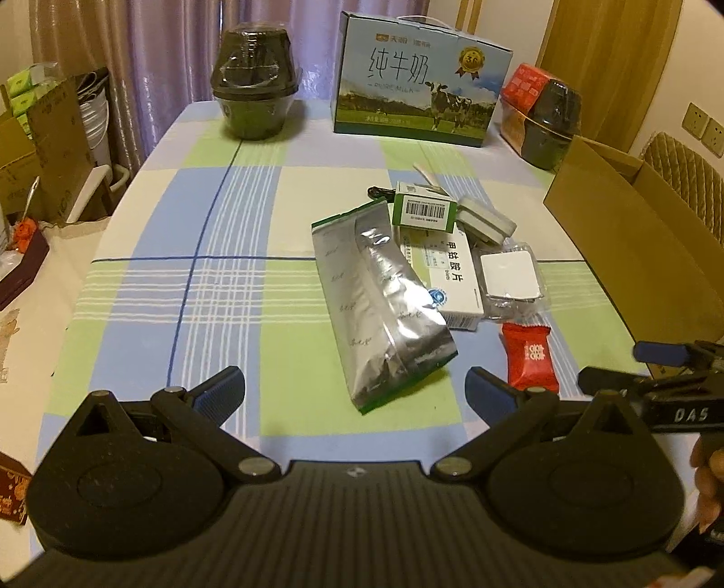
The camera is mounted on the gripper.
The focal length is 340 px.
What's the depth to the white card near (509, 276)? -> 30.3 centimeters.
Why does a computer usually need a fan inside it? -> A fan moves hot air away from parts like the processor so they don't overheat.
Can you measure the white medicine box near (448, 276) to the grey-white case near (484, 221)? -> 7.6 centimeters.
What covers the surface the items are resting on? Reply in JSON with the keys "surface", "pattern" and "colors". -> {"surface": "table with a cloth or cover", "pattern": "checks and stripes", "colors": ["blue", "green", "white"]}
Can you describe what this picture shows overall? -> A black gripper reaches in from the bottom over a table holding a shiny silver packet, a few small boxes, a small red packet and some lidded containers. A large carton with a cow on it stands at the back, near a purple curtain. On the right, a hand is near another black device, next to an open cardboard box.
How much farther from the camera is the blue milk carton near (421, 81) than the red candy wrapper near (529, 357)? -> 19.3 centimeters.
